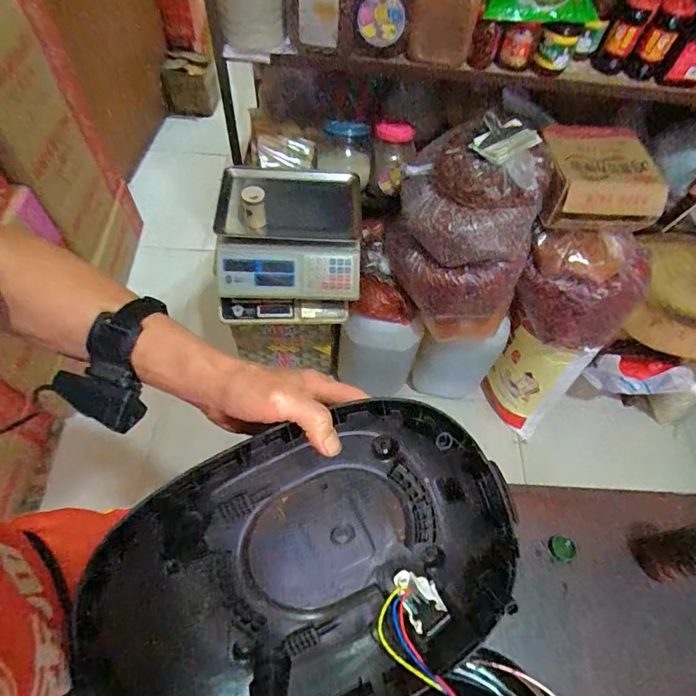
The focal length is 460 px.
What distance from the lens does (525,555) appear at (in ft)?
2.112

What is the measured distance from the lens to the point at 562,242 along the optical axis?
3.540ft

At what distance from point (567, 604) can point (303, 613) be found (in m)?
0.401

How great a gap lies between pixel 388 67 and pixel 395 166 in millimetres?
233

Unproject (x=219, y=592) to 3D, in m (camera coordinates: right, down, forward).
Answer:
(-0.112, 0.213, 0.398)

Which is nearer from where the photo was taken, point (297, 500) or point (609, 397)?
point (297, 500)

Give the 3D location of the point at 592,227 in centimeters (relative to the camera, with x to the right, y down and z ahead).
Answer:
(56.2, -27.7, 105.0)

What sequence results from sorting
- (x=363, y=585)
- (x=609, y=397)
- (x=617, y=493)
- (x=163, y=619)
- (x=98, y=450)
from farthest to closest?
(x=609, y=397) → (x=98, y=450) → (x=617, y=493) → (x=363, y=585) → (x=163, y=619)

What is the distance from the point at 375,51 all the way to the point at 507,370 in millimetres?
926

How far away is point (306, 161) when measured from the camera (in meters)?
1.322

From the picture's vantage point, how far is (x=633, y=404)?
1584 mm

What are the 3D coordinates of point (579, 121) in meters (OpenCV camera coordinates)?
(0.640, -0.624, 1.261)

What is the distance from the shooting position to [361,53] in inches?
41.90

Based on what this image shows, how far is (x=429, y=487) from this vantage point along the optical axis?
0.421 m

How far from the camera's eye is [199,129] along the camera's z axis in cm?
200.6

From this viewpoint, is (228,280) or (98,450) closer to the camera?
(228,280)

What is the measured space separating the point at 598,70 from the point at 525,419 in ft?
3.173

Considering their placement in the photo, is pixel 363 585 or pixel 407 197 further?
pixel 407 197

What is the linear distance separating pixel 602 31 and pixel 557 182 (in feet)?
1.250

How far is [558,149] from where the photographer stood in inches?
41.66

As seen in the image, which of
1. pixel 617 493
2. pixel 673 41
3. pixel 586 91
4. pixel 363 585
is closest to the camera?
pixel 363 585

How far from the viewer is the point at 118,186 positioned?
1.505 m

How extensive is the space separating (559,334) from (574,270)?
169mm
